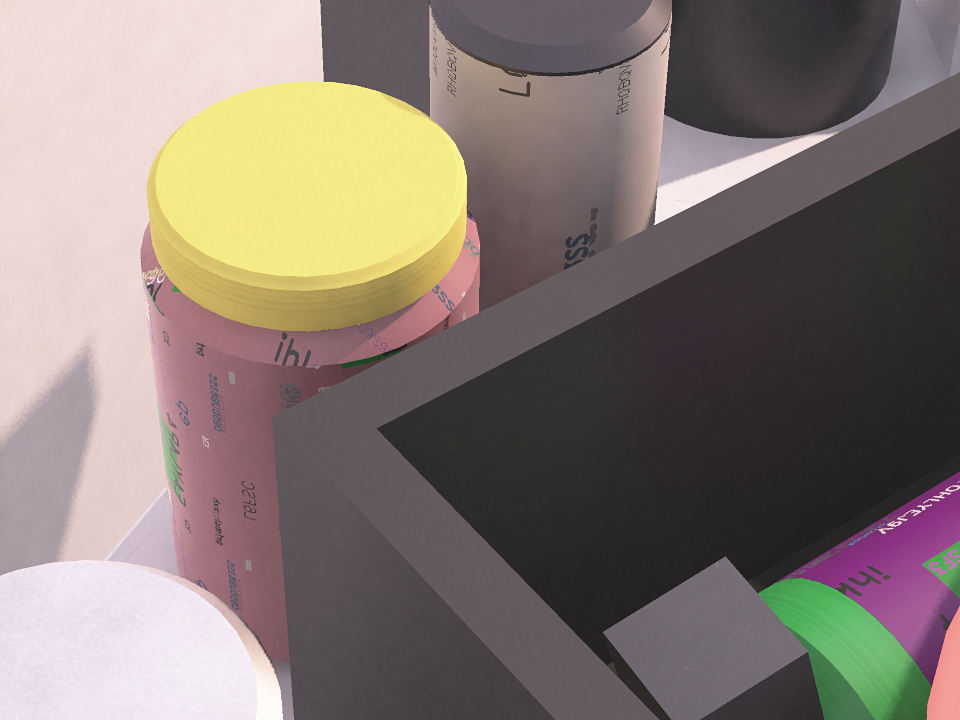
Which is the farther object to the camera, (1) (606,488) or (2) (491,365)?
(1) (606,488)

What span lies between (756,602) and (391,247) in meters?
0.10

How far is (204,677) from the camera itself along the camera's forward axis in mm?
414

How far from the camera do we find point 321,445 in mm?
440

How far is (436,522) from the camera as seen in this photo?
1.399 ft

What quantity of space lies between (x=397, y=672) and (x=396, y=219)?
9.3 cm

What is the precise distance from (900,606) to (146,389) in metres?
0.66

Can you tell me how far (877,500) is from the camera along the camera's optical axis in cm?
58.7

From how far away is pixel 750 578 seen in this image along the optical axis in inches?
22.44

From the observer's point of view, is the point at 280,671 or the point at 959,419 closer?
the point at 280,671

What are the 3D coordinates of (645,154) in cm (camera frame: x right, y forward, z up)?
(3.7, 53.4, 4.6)

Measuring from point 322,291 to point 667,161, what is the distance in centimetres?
23.6

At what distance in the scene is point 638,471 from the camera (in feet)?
1.67

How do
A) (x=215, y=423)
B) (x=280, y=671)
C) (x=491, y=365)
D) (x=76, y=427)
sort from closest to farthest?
(x=491, y=365) < (x=215, y=423) < (x=280, y=671) < (x=76, y=427)

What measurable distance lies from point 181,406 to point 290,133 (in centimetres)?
6.2

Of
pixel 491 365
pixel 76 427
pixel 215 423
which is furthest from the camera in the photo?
pixel 76 427

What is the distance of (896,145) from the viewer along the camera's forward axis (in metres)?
0.50

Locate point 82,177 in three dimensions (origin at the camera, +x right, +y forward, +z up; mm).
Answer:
(-163, 978, 75)

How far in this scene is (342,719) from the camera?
0.48 metres

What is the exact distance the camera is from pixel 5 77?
90.1cm

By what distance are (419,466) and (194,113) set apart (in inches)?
24.09

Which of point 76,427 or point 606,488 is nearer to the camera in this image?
point 606,488

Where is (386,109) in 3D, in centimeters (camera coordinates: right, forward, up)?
(-2.0, 50.6, 5.3)
